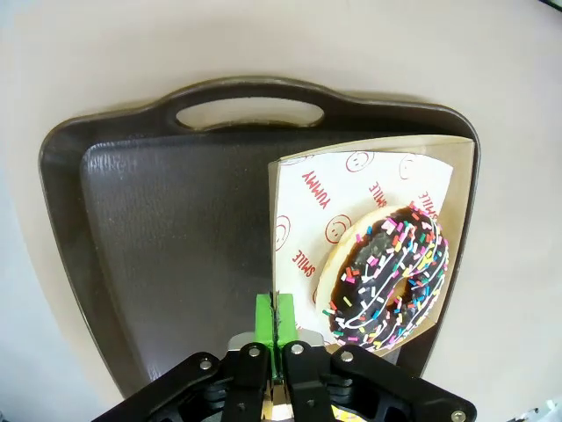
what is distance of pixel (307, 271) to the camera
14.5 cm
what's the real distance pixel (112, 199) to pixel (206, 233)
7.3 cm
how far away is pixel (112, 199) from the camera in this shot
20.5 cm
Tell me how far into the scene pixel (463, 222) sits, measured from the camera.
17.9 cm
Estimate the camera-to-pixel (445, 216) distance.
17.9 cm
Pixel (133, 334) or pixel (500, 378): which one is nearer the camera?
Pixel (133, 334)
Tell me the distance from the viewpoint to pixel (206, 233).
21.5 cm
